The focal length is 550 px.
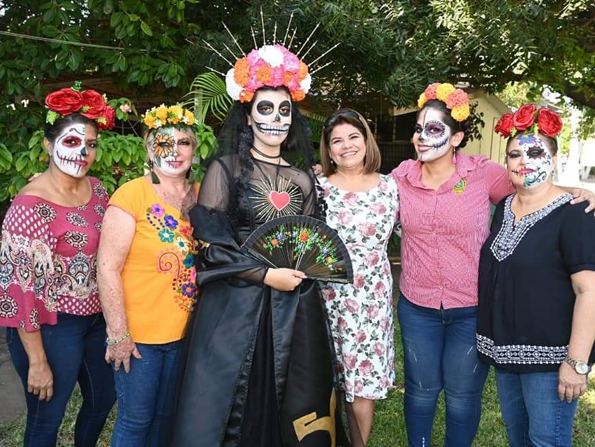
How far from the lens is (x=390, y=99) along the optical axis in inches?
247

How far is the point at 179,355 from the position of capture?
8.71 feet

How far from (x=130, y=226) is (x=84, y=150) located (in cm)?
50

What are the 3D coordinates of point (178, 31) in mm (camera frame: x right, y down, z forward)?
(-1216, -1953, 5577)

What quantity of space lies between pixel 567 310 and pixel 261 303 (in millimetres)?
1365

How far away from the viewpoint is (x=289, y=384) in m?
2.55

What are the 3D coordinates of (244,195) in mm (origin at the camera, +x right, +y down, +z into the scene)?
(-253, -132, 2588)

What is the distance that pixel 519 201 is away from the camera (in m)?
2.68

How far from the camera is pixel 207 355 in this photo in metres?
2.47

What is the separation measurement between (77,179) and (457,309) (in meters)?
2.05

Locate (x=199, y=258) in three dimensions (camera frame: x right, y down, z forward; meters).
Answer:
(-0.46, 0.16, 2.56)

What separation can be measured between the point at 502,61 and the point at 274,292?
19.5 feet

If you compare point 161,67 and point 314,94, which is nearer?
point 161,67

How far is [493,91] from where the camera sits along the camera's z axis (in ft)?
27.0

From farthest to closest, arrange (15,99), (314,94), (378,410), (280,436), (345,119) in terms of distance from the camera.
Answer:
(314,94)
(15,99)
(378,410)
(345,119)
(280,436)

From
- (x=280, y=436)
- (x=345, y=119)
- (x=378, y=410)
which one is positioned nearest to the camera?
(x=280, y=436)

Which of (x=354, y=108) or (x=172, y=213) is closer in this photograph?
(x=172, y=213)

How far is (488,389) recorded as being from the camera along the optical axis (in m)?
4.65

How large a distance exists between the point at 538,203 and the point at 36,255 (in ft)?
7.60

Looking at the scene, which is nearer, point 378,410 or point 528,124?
point 528,124

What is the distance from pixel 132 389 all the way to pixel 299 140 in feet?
4.85

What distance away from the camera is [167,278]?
257cm

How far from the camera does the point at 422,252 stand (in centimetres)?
296
